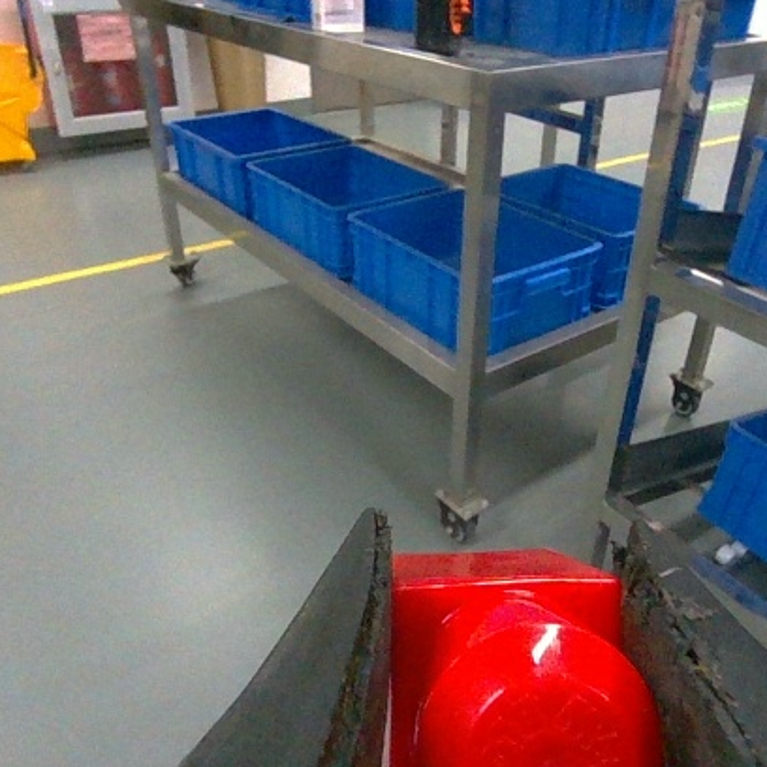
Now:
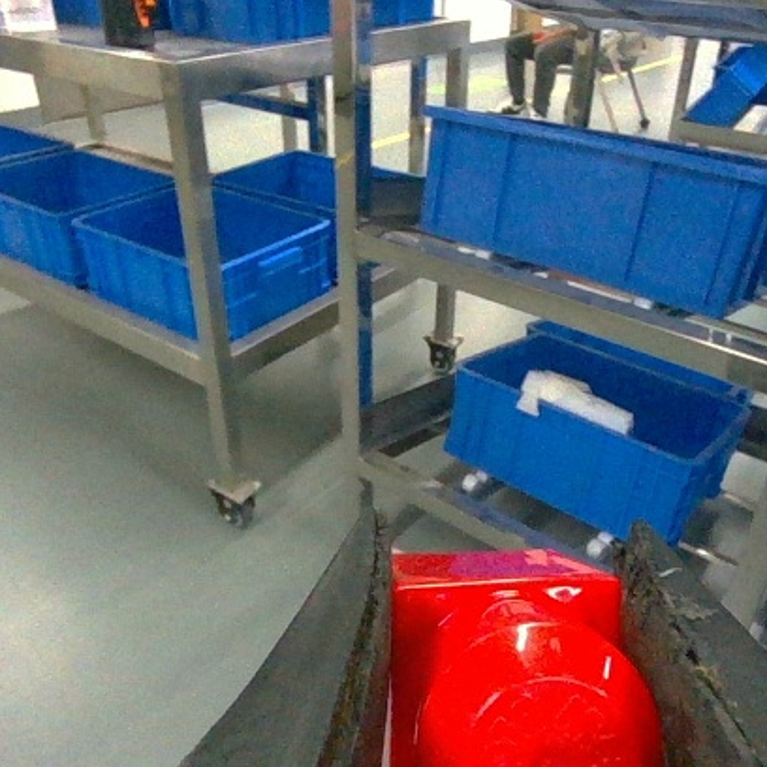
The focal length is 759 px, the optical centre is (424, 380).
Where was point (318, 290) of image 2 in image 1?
[577, 314]
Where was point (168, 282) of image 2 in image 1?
[432, 288]
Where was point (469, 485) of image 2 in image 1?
[724, 557]
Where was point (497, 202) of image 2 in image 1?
out of view
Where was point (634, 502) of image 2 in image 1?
out of view
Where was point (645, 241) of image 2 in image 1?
out of view
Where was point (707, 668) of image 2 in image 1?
on the gripper
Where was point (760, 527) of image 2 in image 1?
out of view
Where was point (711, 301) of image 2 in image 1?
out of view
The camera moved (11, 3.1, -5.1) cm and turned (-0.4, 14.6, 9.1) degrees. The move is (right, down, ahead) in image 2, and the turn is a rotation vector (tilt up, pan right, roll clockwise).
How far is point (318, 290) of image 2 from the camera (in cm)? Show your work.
Same point in image 1: (577, 314)
Lens distortion: small
Without the rotation = (577, 314) rotated by (0.4, -14.6, -9.1) degrees = (370, 302)
Shift in x = 370 - 318 = 52 px
Pixels from centre = 370 - 424 = -54 px
Depth = (focal length × move right - pixels from centre × move ahead) / shift = (759 × 11 - (-54) × (-5.1)) / 52 = (8349 - 275.4) / 52 = 8073.6 / 52 = 155.3 cm
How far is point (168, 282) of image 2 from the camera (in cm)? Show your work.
Same point in image 1: (432, 288)
Lens distortion: small
Without the rotation = (432, 288) rotated by (0.4, -14.6, -9.1) degrees = (220, 295)
Shift in x = 220 - 168 = 52 px
Pixels from centre = 220 - 424 = -204 px
Depth = (focal length × move right - pixels from centre × move ahead) / shift = (759 × 11 - (-204) × (-5.1)) / 52 = (8349 - 1040.4) / 52 = 7308.6 / 52 = 140.6 cm
